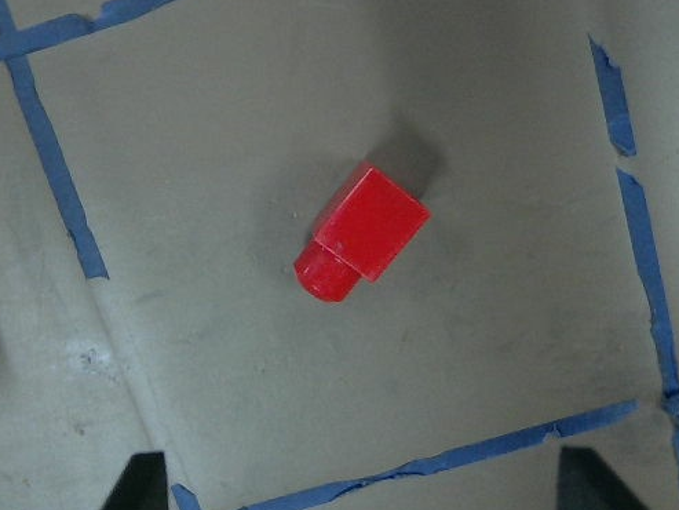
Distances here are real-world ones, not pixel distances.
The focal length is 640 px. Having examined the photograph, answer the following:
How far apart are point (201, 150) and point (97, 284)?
0.077 meters

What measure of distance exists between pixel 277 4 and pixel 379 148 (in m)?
0.073

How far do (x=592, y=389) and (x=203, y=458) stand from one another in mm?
188

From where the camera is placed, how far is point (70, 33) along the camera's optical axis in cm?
25.6

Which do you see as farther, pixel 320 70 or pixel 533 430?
pixel 533 430

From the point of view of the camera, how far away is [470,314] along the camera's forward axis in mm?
297

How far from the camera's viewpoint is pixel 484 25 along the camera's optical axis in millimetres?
264

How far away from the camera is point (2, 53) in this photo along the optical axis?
256mm

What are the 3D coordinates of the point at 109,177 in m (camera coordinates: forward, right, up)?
(0.272, -0.099, 0.034)

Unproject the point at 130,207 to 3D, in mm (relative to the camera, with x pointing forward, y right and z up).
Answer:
(275, -91, 21)

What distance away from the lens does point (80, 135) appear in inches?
10.49

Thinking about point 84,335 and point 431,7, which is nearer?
point 431,7

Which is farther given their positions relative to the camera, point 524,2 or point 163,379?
point 163,379

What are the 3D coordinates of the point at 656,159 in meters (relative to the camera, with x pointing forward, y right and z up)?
(0.283, 0.138, 0.042)

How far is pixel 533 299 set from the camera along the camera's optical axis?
0.974ft

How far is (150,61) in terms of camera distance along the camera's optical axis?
0.260 m

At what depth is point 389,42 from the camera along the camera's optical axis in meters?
0.264

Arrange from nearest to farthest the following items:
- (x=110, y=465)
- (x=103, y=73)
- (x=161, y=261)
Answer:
(x=103, y=73) < (x=161, y=261) < (x=110, y=465)

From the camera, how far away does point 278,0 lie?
25.7cm

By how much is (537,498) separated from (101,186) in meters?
0.255

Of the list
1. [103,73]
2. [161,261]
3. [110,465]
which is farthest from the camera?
[110,465]

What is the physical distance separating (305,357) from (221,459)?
0.218 ft

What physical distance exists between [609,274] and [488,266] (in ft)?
0.182
